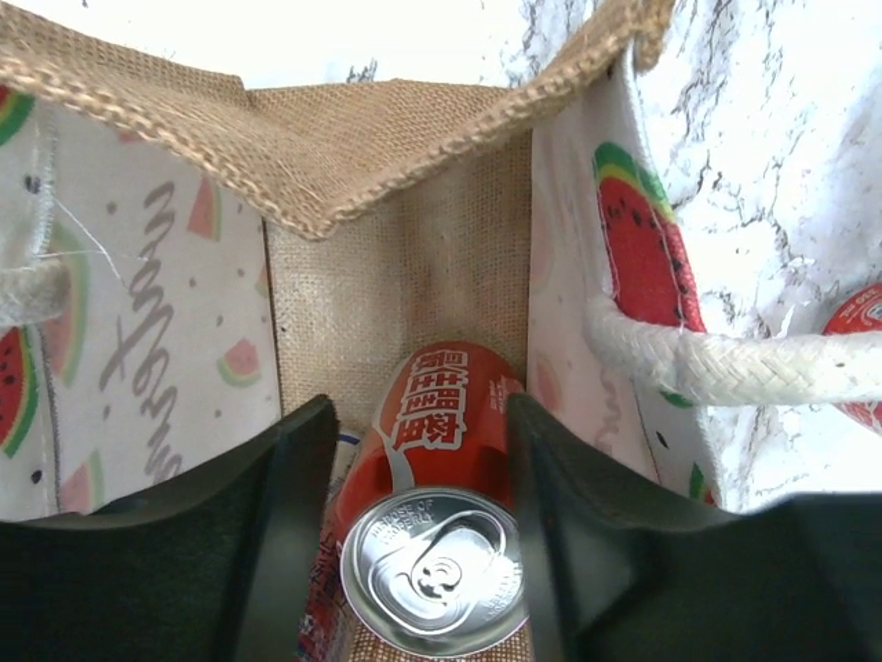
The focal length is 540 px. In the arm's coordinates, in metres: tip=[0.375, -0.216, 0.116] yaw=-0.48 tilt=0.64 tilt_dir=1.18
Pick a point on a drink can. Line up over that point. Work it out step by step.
Drink can: at (859, 316)
Where the gripper would land: (440, 335)
Offset right in the picture ~ 0.168 m
Offset up in the picture ~ 0.012 m
Picture right, in the arm's axes = (cos(yaw), sin(yaw)) = (cos(-0.48), sin(-0.48)) = (0.887, -0.462)
Picture up, in the arm's axes = (-sin(yaw), cos(yaw)) = (0.462, 0.887)
Move = offset right * picture right + offset up * picture up = 0.168 * (0.887, -0.462) + 0.012 * (0.462, 0.887) = (0.155, -0.067) m
New position = tip + move = (0.375, -0.216) + (0.155, -0.067) = (0.530, -0.283) m
Length of the move = sqrt(0.155**2 + (-0.067)**2) = 0.169 m
Lined up before moving (within 0.02 m)? 0.169 >= 0.02, so no
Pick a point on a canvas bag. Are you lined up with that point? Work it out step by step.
Canvas bag: at (423, 164)
Where the gripper would land: (440, 335)
Offset right in the picture ~ 0.006 m, ignoring height (the point only appears left of the landing spot because of the viewpoint)
Offset up in the picture ~ 0.060 m
Picture right, in the arm's axes = (cos(yaw), sin(yaw)) = (cos(-0.48), sin(-0.48)) = (0.887, -0.462)
Picture up, in the arm's axes = (-sin(yaw), cos(yaw)) = (0.462, 0.887)
Move = offset right * picture right + offset up * picture up = 0.006 * (0.887, -0.462) + 0.060 * (0.462, 0.887) = (0.033, 0.050) m
New position = tip + move = (0.375, -0.216) + (0.033, 0.050) = (0.408, -0.166) m
Length of the move = sqrt(0.033**2 + 0.050**2) = 0.060 m
Lined up (within 0.02 m)? 0.060 >= 0.02, so no
